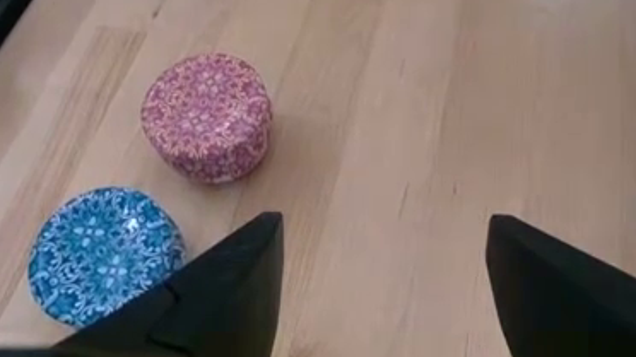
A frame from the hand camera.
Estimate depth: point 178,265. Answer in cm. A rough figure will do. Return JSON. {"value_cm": 25}
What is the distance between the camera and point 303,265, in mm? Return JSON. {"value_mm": 270}
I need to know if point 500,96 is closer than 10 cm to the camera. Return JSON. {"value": false}
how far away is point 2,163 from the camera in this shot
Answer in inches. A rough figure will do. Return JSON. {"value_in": 12}
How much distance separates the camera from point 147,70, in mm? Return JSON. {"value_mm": 331}
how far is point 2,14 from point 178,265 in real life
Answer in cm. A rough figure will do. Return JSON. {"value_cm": 23}
